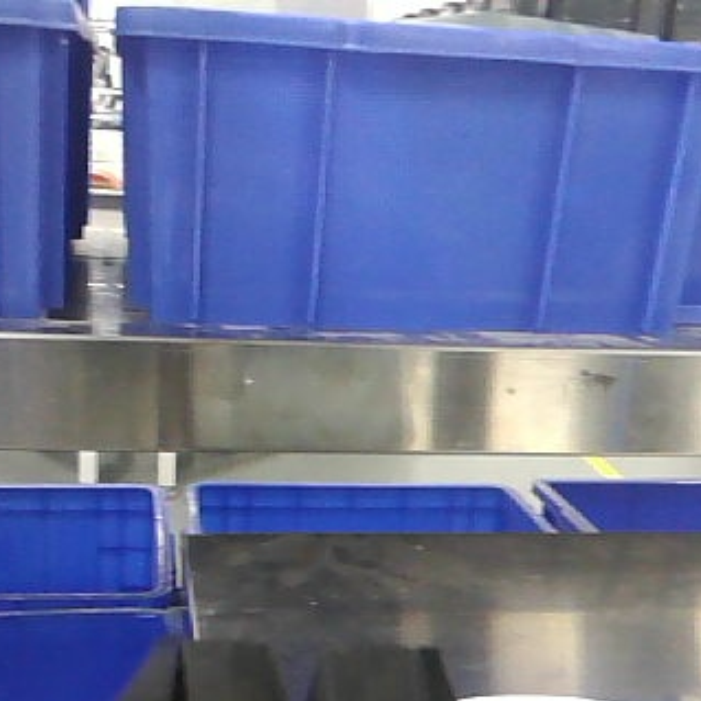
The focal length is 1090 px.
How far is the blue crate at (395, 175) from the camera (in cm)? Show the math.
Actual size ≈ 32.7 cm
Edge pixels: (126, 163), (699, 189)
Size in the image = √((699 - 126)² + (189 - 163)²) = 574 px
Depth = focal length × actual size / size in the image = 1090 × 32.7 / 574 = 62.1 cm
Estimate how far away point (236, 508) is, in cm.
134.8
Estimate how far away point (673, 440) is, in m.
0.601
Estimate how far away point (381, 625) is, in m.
0.486
